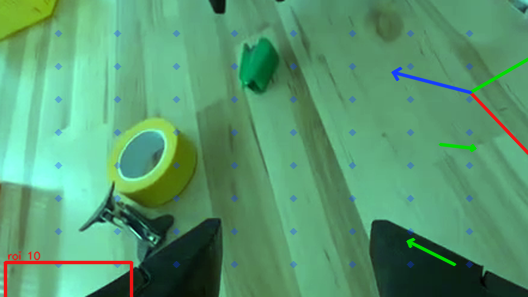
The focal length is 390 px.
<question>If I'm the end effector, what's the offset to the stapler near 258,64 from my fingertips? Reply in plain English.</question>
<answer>That's 0.6 inches to the left, 1.4 inches up and 7.7 inches forward.</answer>
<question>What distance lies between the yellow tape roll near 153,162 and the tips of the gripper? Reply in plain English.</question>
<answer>7.3 inches from the fingertips.</answer>
